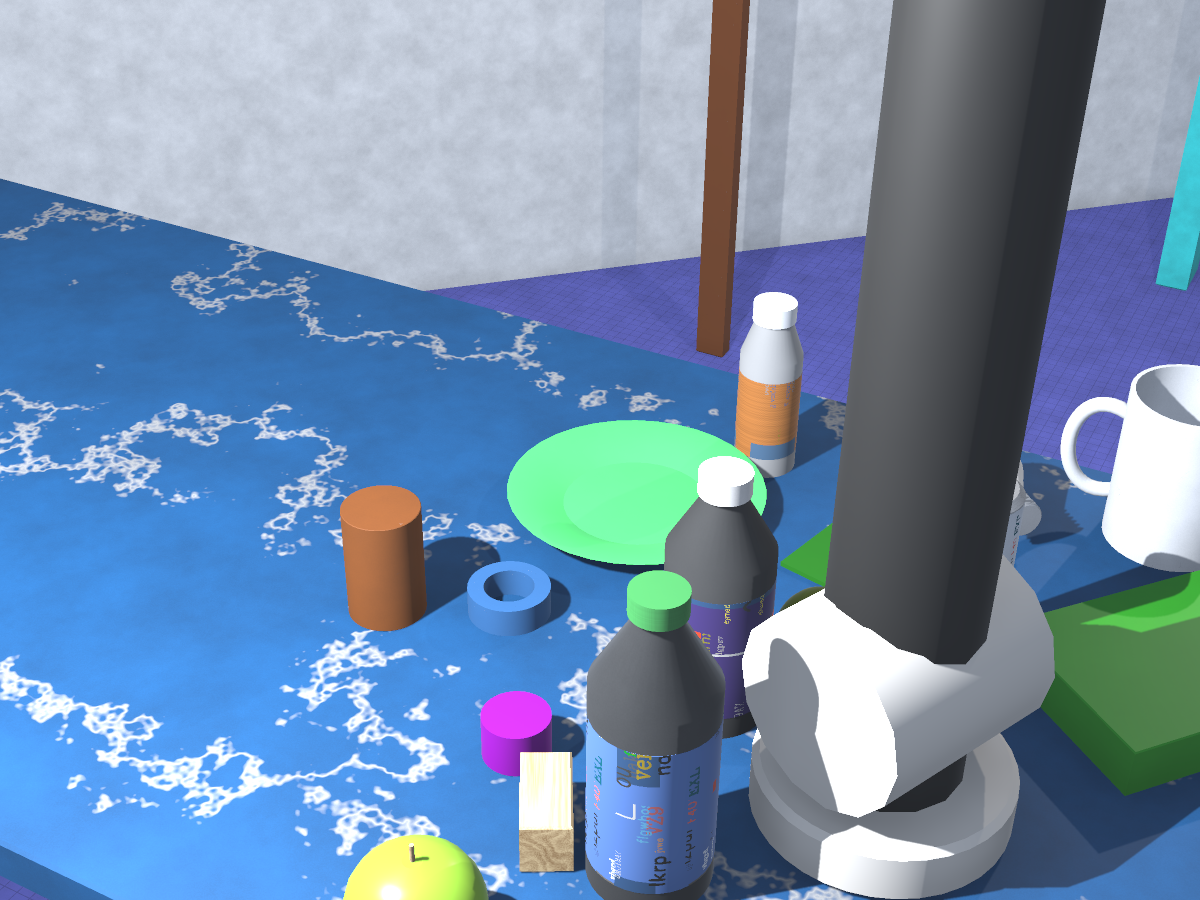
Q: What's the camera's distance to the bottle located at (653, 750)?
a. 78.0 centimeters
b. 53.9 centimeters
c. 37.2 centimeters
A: a.
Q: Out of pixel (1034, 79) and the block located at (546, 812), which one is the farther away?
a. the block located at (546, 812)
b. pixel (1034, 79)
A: a.
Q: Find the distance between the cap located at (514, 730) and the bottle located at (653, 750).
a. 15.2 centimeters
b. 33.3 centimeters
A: a.
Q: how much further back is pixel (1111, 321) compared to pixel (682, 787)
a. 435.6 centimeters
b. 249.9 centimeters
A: b.
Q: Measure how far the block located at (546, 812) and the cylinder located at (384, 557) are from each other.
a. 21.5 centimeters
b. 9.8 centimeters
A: a.
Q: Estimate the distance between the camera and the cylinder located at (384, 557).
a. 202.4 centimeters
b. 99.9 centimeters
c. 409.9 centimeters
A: b.
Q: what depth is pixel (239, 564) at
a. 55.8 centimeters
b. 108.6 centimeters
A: b.
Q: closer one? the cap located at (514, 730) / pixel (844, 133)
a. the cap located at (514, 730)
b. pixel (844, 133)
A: a.
